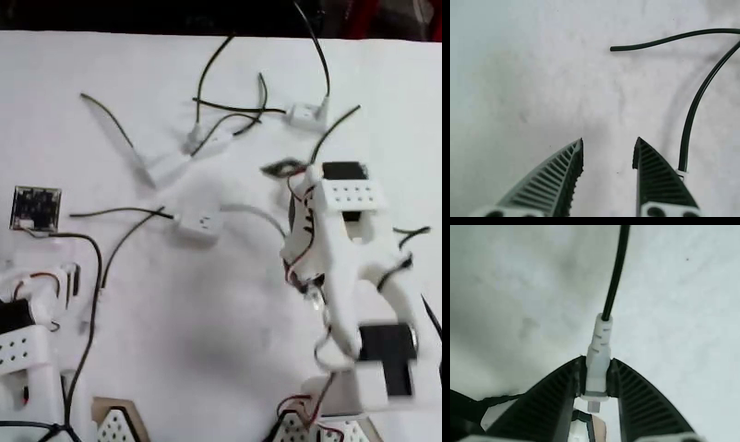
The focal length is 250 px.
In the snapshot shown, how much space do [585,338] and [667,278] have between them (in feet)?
0.221

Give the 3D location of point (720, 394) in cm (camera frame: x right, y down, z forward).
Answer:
(9.3, 4.5, 18.4)

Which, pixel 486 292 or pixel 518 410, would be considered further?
pixel 486 292

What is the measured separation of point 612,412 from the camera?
0.221 meters

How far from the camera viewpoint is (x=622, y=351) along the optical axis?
0.172m

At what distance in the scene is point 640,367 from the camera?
179 millimetres

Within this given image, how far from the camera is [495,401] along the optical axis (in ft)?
0.754

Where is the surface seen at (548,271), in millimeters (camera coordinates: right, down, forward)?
(-26, -34, 140)

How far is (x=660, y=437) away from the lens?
7.9 centimetres

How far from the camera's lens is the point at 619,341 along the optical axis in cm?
16.6

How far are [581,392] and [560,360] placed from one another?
0.067 meters

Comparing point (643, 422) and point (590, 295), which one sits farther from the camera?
point (590, 295)

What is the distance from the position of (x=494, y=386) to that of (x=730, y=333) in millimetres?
186

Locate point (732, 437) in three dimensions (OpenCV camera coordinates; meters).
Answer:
(0.121, 0.092, 0.217)

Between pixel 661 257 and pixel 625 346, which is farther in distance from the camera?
pixel 625 346

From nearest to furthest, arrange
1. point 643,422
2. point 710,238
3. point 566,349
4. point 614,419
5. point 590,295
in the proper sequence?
point 643,422 → point 710,238 → point 590,295 → point 566,349 → point 614,419

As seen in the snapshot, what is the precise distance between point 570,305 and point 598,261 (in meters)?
0.033

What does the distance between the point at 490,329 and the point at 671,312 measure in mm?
120

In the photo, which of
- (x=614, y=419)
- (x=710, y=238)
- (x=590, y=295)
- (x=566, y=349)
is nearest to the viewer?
(x=710, y=238)

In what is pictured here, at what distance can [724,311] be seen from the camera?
5.42 inches

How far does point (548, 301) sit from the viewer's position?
154 millimetres

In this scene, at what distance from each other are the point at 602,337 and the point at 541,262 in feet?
0.178

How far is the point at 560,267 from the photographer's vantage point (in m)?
0.137
